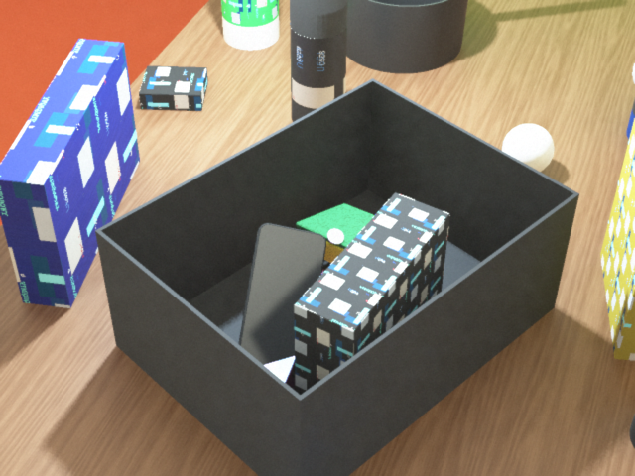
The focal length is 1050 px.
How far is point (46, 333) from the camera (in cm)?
117.4
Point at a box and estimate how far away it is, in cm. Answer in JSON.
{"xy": [174, 88], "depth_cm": 149.0}
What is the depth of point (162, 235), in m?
1.118
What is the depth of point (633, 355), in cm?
114.2
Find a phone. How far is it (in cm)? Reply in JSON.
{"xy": [279, 289], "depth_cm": 110.5}
